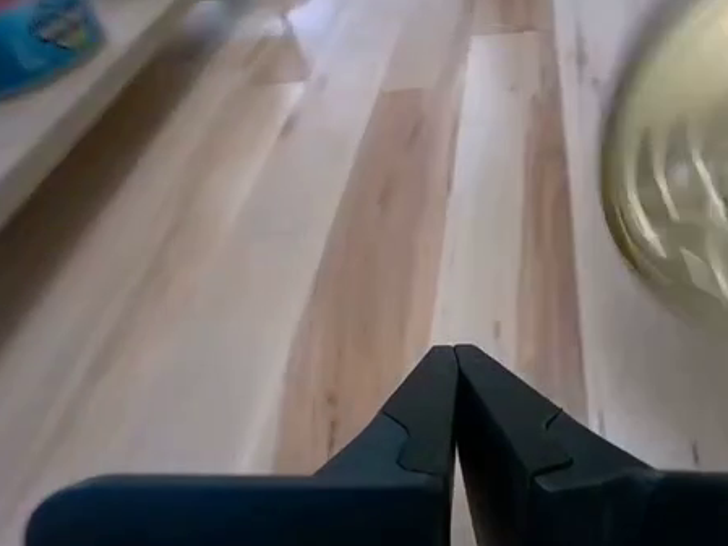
| foreground pick, the spot at (513,294) vs the spot at (495,370) | spot at (495,370) |
| the spot at (563,431) distance from the spot at (39,420) (centimetres) | 17.1 |
| the spot at (563,431) depth from viewpoint (centimetres) | 6.5 |
| depth gap the spot at (537,269) vs the spot at (652,417) (centimetres) | 4.1 |
| the spot at (39,420) camera range (centimetres) | 17.5 |
| viewer distance to the spot at (302,352) (centimetres) | 16.7 |
